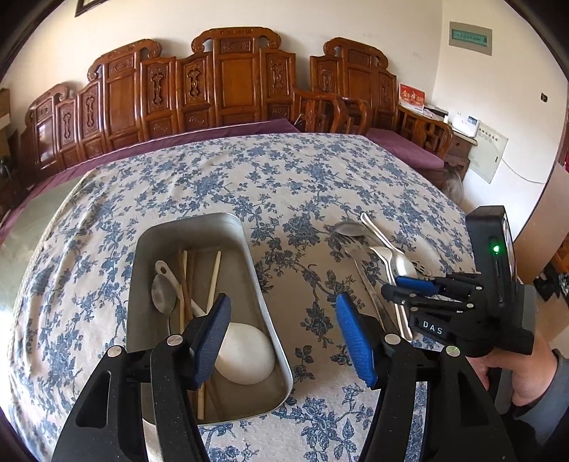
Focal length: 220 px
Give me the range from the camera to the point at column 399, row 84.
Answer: Estimated at 46.7 inches.
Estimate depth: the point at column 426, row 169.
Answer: About 36.9 inches.
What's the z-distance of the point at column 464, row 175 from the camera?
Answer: About 51.5 inches from the camera.
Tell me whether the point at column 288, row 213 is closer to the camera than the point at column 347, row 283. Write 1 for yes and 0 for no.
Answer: 0
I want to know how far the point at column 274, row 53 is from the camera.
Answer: Around 36.6 inches.
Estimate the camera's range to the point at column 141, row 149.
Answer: I'd estimate 34.2 inches.
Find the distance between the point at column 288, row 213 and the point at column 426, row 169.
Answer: Estimated: 40.1 inches.
